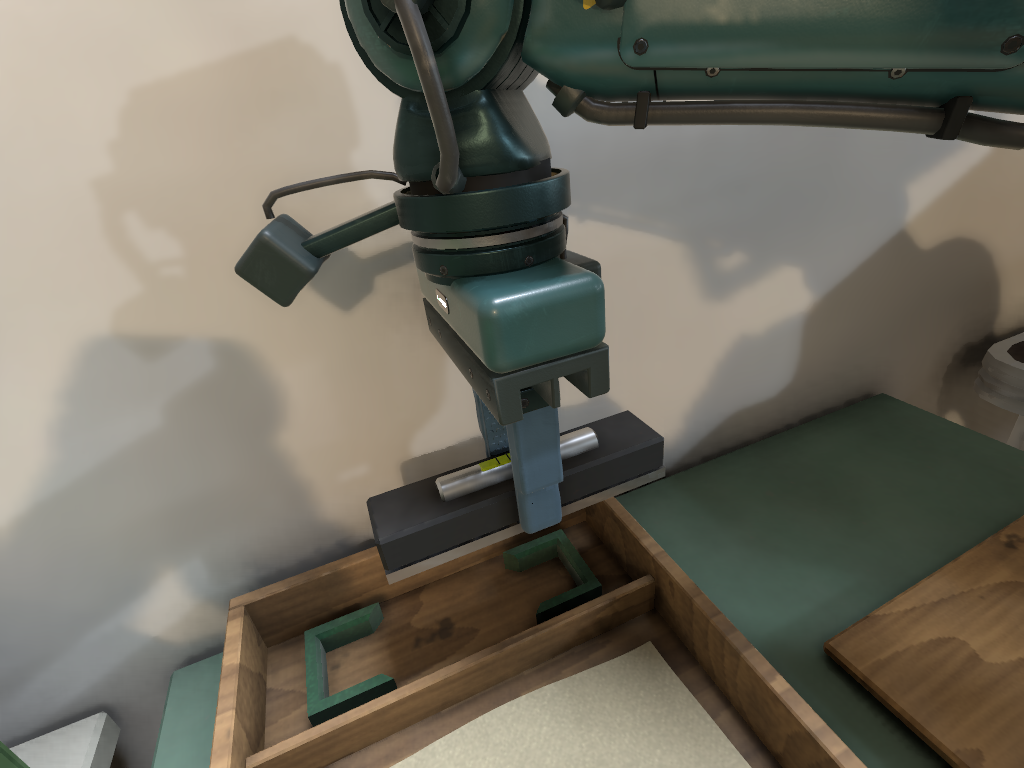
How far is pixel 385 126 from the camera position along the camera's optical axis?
0.25m

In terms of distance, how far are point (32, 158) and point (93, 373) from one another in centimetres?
9.7

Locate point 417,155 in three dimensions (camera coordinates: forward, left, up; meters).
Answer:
(0.169, 0.032, 0.078)

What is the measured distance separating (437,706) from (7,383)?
0.27 meters

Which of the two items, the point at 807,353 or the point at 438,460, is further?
the point at 807,353

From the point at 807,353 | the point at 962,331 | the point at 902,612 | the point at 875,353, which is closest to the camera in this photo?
the point at 902,612

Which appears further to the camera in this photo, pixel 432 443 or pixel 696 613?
pixel 432 443

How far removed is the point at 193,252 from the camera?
0.785ft

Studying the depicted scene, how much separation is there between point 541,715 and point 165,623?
241 mm

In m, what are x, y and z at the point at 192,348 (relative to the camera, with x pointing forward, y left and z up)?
(0.256, 0.165, 0.018)

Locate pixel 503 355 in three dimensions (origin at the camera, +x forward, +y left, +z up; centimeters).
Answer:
(16.8, 0.3, 1.0)

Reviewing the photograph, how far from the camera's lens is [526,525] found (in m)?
0.24

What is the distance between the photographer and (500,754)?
248mm

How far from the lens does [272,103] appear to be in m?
0.23

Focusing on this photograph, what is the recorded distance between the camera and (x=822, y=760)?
0.670 feet

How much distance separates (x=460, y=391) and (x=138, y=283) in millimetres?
178

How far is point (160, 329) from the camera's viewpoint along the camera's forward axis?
24.7cm

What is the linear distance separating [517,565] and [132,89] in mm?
329

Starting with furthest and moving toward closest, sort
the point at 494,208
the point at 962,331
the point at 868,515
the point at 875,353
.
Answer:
the point at 962,331 → the point at 875,353 → the point at 868,515 → the point at 494,208

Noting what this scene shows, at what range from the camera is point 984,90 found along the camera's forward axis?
0.429 feet

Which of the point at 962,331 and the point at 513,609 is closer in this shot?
the point at 513,609

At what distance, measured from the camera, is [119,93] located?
207mm

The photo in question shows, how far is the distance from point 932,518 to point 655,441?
0.838ft
